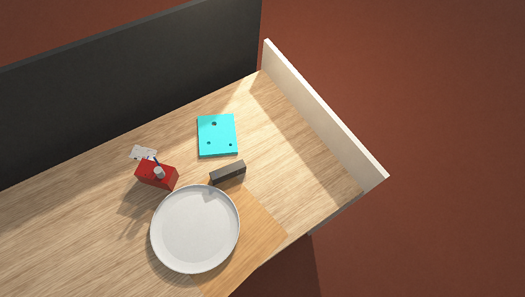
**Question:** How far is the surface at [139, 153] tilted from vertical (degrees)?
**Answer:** 90°

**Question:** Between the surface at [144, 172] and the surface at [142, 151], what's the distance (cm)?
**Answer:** 13.9cm

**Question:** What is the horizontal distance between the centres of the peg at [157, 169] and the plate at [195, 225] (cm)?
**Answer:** 18.7cm

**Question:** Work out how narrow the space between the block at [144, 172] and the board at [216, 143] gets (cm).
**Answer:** 9.6cm

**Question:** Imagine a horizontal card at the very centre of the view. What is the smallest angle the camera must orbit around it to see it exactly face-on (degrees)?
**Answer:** 27°

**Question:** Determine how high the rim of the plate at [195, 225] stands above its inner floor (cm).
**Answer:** 1.7cm

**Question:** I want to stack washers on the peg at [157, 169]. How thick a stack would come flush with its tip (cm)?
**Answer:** 4.3cm

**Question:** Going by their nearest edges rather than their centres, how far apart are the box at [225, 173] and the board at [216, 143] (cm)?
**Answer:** 4.6cm

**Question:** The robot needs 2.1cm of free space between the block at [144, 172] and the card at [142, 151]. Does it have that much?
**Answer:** No

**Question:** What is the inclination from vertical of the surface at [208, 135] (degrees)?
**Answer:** 90°

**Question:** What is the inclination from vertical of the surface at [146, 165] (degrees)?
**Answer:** 90°

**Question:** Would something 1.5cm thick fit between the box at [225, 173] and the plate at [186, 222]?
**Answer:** No

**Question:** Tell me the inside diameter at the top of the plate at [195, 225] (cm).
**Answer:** 27.2cm

